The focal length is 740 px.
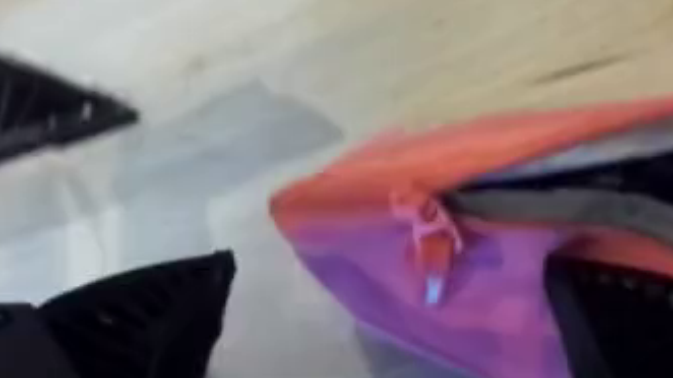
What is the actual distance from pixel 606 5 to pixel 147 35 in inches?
8.63

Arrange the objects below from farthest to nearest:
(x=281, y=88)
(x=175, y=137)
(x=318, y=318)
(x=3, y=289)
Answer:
(x=3, y=289), (x=175, y=137), (x=281, y=88), (x=318, y=318)

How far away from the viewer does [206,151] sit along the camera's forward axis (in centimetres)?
34.5

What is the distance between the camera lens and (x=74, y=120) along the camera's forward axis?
0.210 m

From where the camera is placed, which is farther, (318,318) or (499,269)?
(318,318)

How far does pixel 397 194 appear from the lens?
0.188 metres

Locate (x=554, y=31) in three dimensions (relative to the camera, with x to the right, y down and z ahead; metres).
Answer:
(0.079, -0.058, 0.268)

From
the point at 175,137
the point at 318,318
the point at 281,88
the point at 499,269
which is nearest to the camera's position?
the point at 499,269

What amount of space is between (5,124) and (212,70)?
0.490 feet

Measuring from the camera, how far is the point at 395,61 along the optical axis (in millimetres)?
300

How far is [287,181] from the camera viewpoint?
0.320m

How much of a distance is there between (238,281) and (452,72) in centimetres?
12.9

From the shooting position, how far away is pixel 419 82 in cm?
29.3

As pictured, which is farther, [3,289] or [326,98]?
[3,289]

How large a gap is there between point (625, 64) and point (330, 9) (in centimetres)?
12.6

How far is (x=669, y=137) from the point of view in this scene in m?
0.185

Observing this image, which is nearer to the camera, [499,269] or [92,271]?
[499,269]

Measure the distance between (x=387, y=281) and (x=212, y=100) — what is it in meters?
0.164

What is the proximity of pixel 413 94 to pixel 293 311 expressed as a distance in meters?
0.103

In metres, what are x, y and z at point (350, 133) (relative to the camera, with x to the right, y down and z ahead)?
(0.006, -0.023, 0.306)

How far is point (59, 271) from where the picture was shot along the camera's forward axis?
384mm

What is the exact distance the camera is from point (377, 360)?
11.36 inches

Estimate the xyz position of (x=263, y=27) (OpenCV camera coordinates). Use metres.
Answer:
(-0.032, -0.072, 0.336)
